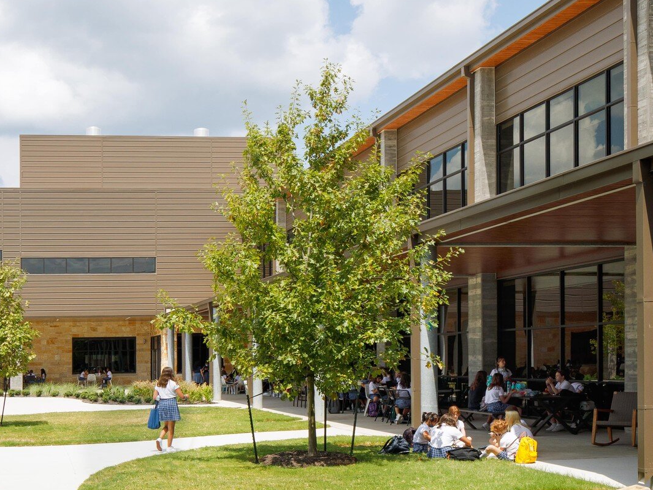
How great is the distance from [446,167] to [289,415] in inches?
320

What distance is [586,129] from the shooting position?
1976cm

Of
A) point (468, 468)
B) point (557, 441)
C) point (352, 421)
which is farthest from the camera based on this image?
point (352, 421)

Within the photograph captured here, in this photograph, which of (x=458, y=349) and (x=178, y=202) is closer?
(x=458, y=349)

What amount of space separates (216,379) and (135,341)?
1834 centimetres

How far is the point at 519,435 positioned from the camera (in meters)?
15.6

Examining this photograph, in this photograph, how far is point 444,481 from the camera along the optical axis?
13.2m

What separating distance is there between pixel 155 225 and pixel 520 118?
3036 cm

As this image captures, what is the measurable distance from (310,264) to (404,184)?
2.17 m

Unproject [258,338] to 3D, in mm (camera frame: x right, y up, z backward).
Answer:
(-1093, -1483, -15389)

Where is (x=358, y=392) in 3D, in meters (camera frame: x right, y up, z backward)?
(0.86, -4.05, -26.84)

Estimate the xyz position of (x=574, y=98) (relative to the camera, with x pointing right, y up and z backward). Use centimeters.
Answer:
(496, 297, -2017)

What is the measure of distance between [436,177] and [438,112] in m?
1.72

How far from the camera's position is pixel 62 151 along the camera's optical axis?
53.4 meters

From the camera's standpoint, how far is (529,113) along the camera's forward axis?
2192cm

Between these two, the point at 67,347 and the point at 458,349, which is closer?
the point at 458,349

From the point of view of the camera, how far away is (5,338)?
904 inches

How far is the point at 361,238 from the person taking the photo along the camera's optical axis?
15.9 m

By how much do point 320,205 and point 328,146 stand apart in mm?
1186

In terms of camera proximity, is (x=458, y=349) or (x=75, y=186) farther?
(x=75, y=186)

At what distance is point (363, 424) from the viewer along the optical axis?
948 inches

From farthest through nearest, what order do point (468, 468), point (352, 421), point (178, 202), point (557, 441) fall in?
point (178, 202)
point (352, 421)
point (557, 441)
point (468, 468)

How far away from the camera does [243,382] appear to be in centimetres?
4138
